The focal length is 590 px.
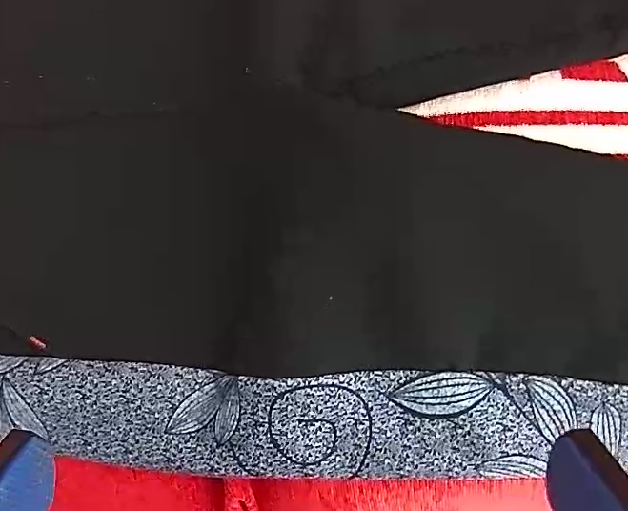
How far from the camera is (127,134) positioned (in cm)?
29.8

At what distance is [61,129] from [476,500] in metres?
0.307

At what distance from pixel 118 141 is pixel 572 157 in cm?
22.9

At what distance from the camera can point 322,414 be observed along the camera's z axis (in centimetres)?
27.0

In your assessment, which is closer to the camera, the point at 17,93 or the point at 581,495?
the point at 581,495

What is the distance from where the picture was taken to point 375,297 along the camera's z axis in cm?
26.1

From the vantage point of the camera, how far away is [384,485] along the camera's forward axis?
295 millimetres

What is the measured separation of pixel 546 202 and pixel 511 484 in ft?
0.492

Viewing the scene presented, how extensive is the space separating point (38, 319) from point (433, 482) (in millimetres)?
226

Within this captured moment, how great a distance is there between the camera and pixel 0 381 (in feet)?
0.910

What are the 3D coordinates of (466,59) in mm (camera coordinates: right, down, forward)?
(79, -101, 285)

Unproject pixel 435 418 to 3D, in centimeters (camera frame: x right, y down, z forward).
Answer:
(5.8, 7.7, 26.7)

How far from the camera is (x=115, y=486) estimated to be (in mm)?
305

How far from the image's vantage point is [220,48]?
0.306 m

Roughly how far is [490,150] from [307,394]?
0.456 feet

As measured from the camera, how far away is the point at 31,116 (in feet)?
0.988

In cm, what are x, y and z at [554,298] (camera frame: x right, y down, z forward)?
(10.9, 1.9, 25.1)

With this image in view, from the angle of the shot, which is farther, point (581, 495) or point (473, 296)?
point (473, 296)

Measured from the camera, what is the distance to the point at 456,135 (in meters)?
0.249

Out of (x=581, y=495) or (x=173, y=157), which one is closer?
(x=581, y=495)

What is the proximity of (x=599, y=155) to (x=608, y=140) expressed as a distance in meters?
0.033
